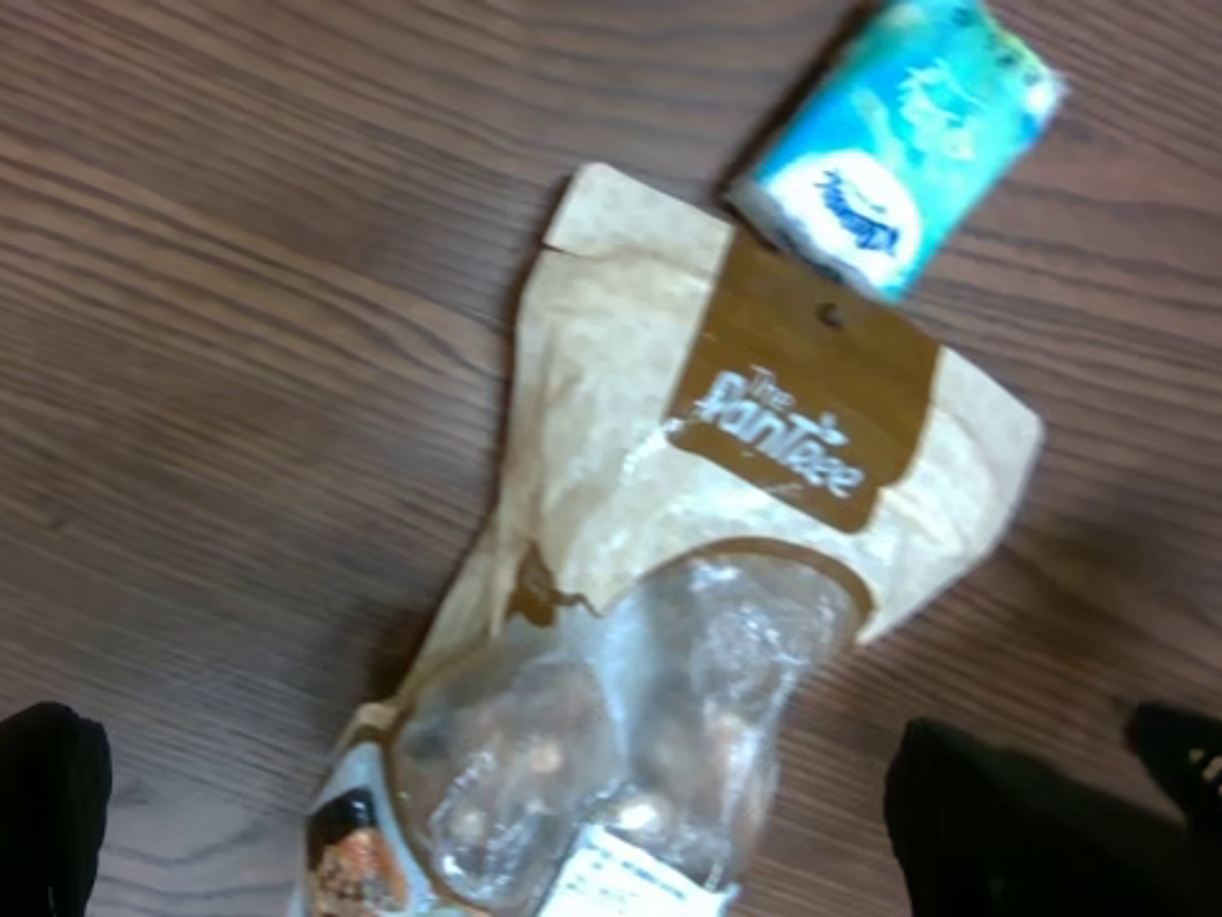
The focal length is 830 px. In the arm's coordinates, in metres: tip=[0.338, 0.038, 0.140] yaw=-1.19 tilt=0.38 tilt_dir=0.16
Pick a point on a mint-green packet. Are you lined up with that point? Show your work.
Mint-green packet: pixel (935, 100)
Where the gripper would land: (441, 532)
Error right in the image ≈ 0.124 m
Error up in the image ≈ 0.117 m
Image right, in the arm's axes = (cos(yaw), sin(yaw)) = (cos(-1.19), sin(-1.19)) = (0.372, -0.928)
Image up, in the arm's axes = (-sin(yaw), cos(yaw)) = (0.928, 0.372)
Move = error right × image right + error up × image up = 0.124 × (0.372, -0.928) + 0.117 × (0.928, 0.372) = (0.155, -0.072) m
Target = tip + move = (0.338, 0.038) + (0.155, -0.072) = (0.493, -0.034) m
Length of the move = √(0.155² + (-0.072)²) = 0.171 m
Lined up (within 0.02 m)? 0.171 ≥ 0.02, so no
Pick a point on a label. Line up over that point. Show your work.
Label: pixel (805, 383)
Where the gripper would land: (441, 532)
Error right in the image ≈ 0.090 m
Error up in the image ≈ 0.045 m
Image right, in the arm's axes = (cos(yaw), sin(yaw)) = (cos(-1.19), sin(-1.19)) = (0.372, -0.928)
Image up, in the arm's axes = (-sin(yaw), cos(yaw)) = (0.928, 0.372)
Move = error right × image right + error up × image up = 0.090 × (0.372, -0.928) + 0.045 × (0.928, 0.372) = (0.075, -0.067) m
Target = tip + move = (0.338, 0.038) + (0.075, -0.067) = (0.413, -0.029) m
Length of the move = √(0.075² + (-0.067)²) = 0.101 m
Lined up to begin with (within 0.02 m)? 0.101 ≥ 0.02, so no
